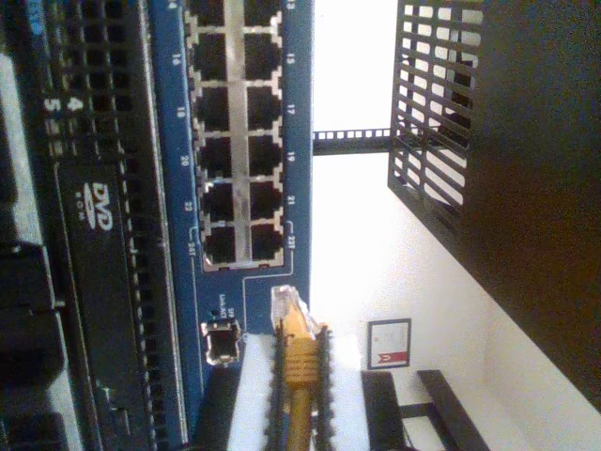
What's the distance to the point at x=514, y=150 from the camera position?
Approximately 35.5cm.
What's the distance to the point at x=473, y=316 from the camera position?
Approximately 356.8cm.
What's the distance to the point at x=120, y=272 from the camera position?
Approximately 16.4cm.
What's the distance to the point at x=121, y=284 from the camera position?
Approximately 16.5cm.
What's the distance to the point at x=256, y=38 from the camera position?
Approximately 15.9cm.
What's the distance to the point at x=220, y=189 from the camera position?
Approximately 17.2cm.
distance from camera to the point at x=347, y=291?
Approximately 308.2cm.
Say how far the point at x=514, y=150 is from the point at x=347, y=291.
Approximately 276.0cm.
